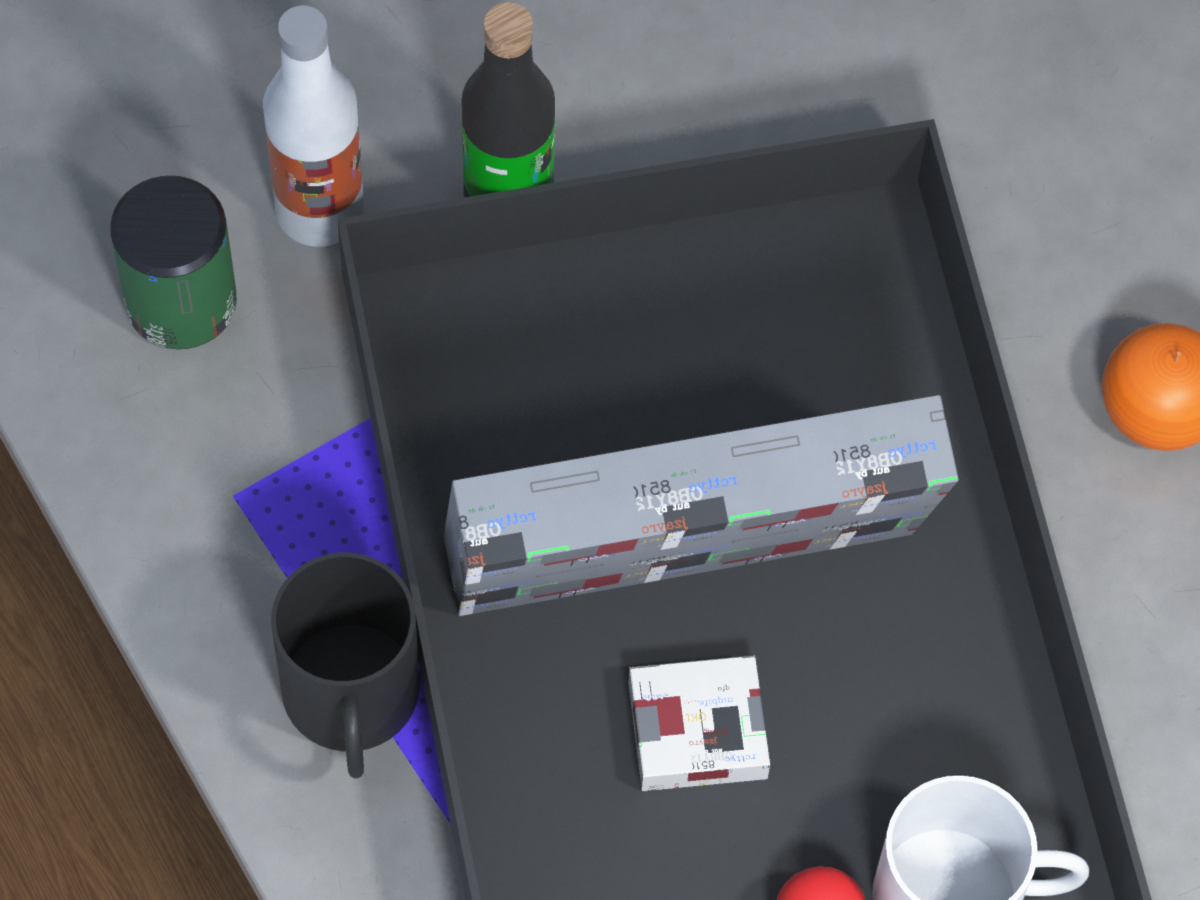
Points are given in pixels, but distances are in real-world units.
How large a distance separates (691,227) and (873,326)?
14.1cm

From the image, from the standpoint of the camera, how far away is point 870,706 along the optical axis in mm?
2352

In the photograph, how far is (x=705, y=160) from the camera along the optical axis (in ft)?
7.992

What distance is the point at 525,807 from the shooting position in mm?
2318

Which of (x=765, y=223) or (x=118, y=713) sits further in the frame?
(x=118, y=713)

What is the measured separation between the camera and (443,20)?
2565 mm

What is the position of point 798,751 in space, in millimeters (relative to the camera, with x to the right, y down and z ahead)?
(125, 190, 2338)

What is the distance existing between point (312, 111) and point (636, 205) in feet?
0.805

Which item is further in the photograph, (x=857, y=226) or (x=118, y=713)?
(x=118, y=713)

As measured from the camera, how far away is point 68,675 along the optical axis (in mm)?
3168

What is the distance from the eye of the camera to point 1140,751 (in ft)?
7.698

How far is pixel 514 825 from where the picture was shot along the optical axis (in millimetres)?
2313

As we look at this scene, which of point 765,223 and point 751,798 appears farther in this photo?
point 765,223

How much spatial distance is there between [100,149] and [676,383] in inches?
16.79

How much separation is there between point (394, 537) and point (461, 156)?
28.8 cm

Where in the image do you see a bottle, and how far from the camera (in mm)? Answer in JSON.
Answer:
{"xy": [507, 110], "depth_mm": 2349}

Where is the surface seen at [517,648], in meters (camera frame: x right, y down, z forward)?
(-0.053, 0.126, 2.364)

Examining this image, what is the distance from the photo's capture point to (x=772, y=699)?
235.3cm

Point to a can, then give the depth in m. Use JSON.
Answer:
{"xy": [174, 261], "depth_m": 2.356}
